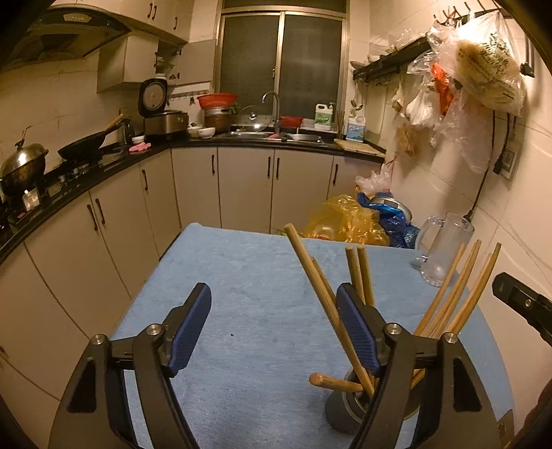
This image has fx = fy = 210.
depth to the surface at (214, 363) - 8.8 in.
depth to the surface at (265, 238) - 18.3 in.
depth to the surface at (268, 382) - 8.3 in.
depth to the surface at (169, 81) - 54.6 in.
depth to the surface at (124, 112) - 46.1 in.
depth to the surface at (184, 191) - 55.8 in.
